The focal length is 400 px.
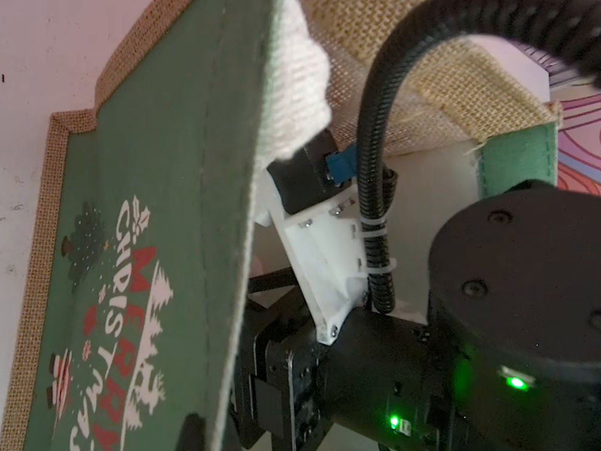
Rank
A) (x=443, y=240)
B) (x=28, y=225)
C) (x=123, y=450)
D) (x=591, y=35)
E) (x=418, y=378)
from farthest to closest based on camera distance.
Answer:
1. (x=28, y=225)
2. (x=418, y=378)
3. (x=443, y=240)
4. (x=123, y=450)
5. (x=591, y=35)

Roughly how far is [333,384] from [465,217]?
0.087m

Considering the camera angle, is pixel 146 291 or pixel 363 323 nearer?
pixel 146 291

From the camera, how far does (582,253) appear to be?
13.5cm

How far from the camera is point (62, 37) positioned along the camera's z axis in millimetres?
258

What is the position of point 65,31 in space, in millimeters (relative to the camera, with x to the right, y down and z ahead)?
(-172, -136, 261)

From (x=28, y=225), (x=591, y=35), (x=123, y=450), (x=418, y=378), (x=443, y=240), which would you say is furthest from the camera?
(x=28, y=225)

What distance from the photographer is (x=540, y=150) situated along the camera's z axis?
8.60 inches

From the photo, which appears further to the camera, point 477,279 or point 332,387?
point 332,387

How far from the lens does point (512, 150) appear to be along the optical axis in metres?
0.225

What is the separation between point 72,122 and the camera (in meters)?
0.252

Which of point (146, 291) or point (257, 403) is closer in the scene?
point (146, 291)

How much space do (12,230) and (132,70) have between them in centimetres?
14.8

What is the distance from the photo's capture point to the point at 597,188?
82.7cm

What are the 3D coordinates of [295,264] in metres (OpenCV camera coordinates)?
(-0.004, 0.015, 0.173)

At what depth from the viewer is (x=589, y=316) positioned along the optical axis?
12.4cm

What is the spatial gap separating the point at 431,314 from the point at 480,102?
0.109 metres

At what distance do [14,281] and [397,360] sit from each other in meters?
0.227

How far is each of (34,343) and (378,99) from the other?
0.247 meters

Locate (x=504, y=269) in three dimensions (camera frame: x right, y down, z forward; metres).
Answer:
(0.056, 0.012, 0.135)

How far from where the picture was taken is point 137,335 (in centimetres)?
12.2

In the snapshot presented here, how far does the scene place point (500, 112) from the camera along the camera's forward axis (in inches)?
8.46

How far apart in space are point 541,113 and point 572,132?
753 mm
